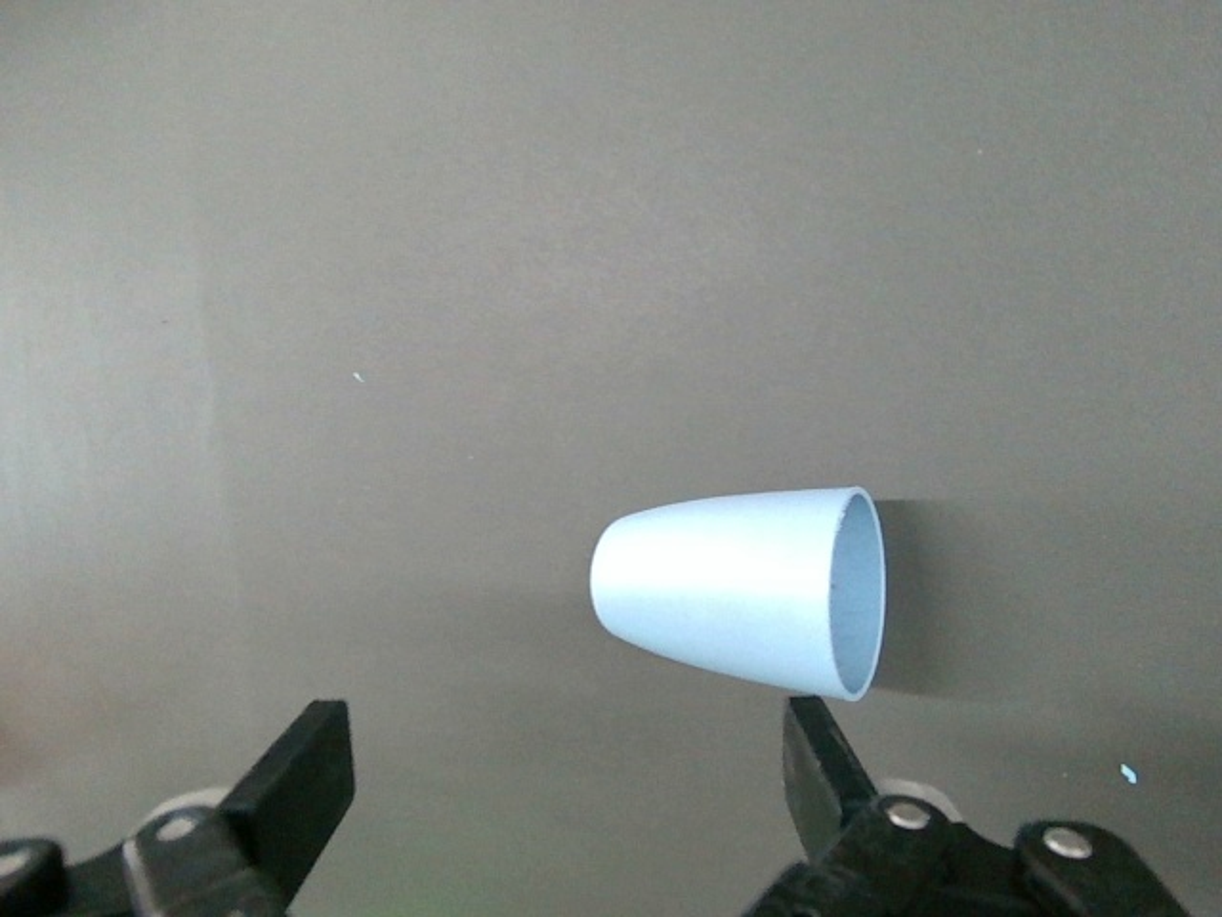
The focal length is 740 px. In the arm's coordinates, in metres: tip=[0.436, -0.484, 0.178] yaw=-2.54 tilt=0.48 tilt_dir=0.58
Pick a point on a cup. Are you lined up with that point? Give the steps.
Cup: pixel (757, 587)
Spot straight below the gripper: (735, 617)
Error right in the image ≈ 0.008 m
Error up in the image ≈ 0.012 m
Image right, in the arm's axes = (cos(yaw), sin(yaw)) = (cos(-2.54), sin(-2.54)) = (-0.824, -0.566)
Image up, in the arm's axes = (-sin(yaw), cos(yaw)) = (0.566, -0.824)
Move = error right · image right + error up · image up = 0.008 · (-0.824, -0.566) + 0.012 · (0.566, -0.824) = (0.000, -0.014) m
Goal = tip + move = (0.436, -0.484) + (0.000, -0.014) = (0.436, -0.498) m
Length of the move = √(0.000² + (-0.014)²) = 0.014 m
Lined up (within 0.02 m)? 0.014 < 0.02, so yes
